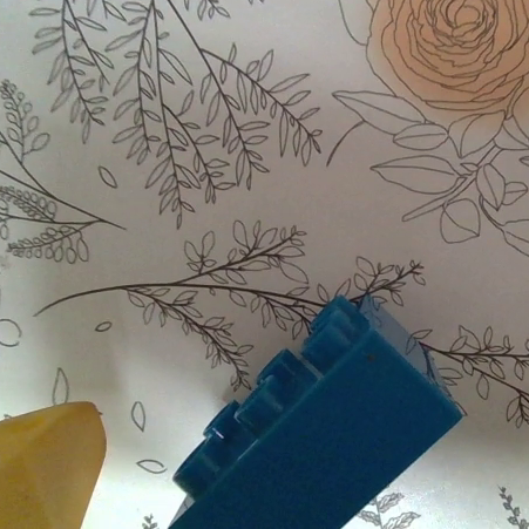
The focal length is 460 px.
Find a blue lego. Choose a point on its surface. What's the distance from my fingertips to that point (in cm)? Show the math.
Where the fingertips would meet: pixel (327, 421), depth ≈ 9.3 cm
Blue lego: pixel (339, 414), depth ≈ 6.9 cm
Ahead = object depth - fingertip depth = 6.9 - 9.3 = -2.4 cm
Right of the fingertips ≈ 0.2 cm
Down from the fingertips ≈ -1.0 cm
Total distance = sqrt(ahead^2 + right^2 + down^2) = sqrt((-2.4)^2 + 0.2^2 + (-1.0)^2) = 2.6 cm
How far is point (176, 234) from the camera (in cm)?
10.1
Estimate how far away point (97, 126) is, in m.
0.10
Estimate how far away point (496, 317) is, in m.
0.10
